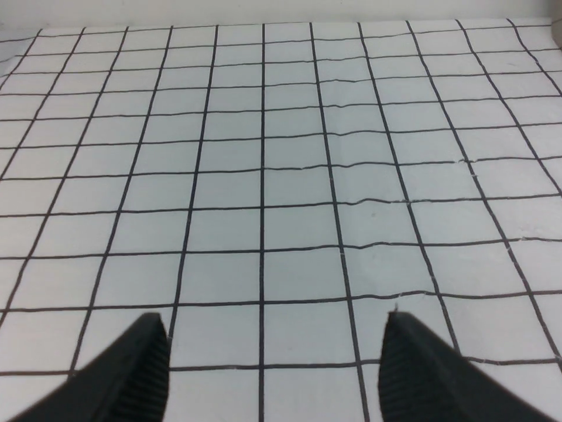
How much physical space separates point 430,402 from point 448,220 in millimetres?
245

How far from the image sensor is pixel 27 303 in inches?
10.86

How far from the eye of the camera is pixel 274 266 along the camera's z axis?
0.962ft

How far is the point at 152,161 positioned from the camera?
0.368 m

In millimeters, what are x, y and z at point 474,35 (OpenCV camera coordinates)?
(179, -162, 501)

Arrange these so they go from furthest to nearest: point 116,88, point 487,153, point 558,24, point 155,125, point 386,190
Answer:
point 558,24 → point 116,88 → point 155,125 → point 487,153 → point 386,190

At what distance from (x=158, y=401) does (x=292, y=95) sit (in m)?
0.351

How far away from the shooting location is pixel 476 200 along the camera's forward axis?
33.4cm

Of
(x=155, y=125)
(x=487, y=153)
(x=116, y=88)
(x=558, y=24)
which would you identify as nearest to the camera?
(x=487, y=153)

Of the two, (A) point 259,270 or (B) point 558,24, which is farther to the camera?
(B) point 558,24

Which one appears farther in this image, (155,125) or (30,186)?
(155,125)

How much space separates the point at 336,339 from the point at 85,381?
187 millimetres

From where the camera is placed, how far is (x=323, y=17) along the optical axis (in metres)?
0.527

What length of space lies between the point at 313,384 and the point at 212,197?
0.143 meters

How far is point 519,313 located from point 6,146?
1.151 feet

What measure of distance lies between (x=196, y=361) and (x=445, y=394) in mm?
184

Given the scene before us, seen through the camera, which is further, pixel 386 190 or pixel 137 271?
pixel 386 190

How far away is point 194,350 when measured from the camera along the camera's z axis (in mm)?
254

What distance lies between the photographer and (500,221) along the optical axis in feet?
1.047

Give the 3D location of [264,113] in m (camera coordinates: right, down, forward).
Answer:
(-0.013, -0.076, 0.410)

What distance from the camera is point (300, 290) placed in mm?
280

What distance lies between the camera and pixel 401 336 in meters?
0.103

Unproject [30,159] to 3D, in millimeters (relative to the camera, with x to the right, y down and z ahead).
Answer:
(-176, -36, 369)
